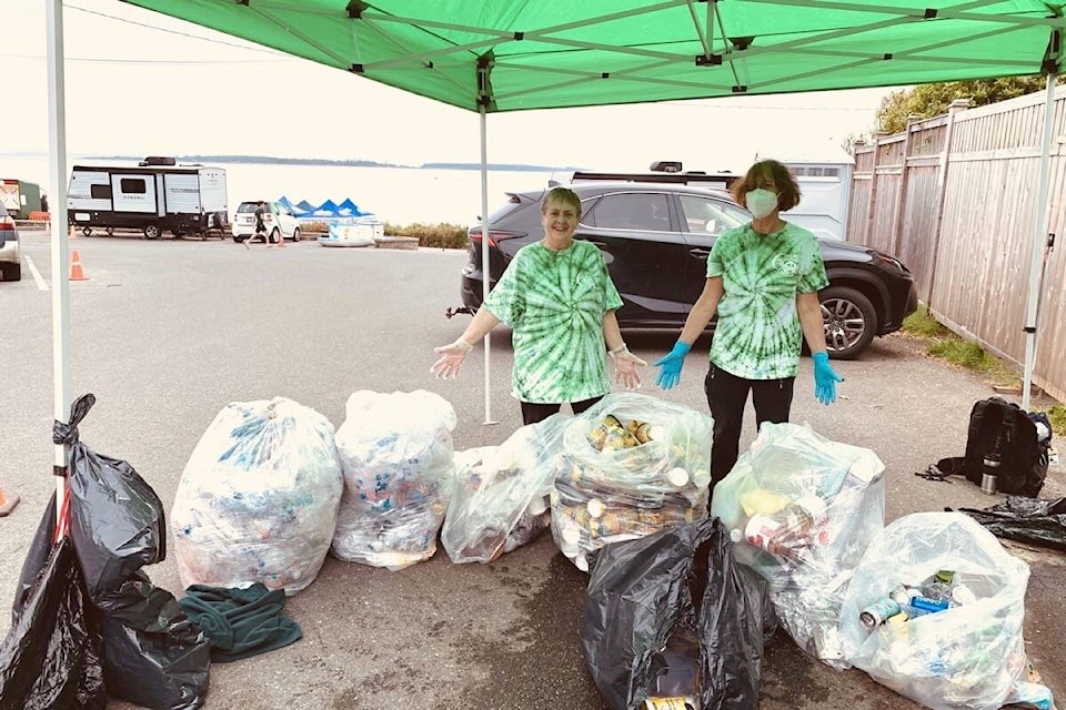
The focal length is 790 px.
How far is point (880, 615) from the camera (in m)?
2.68
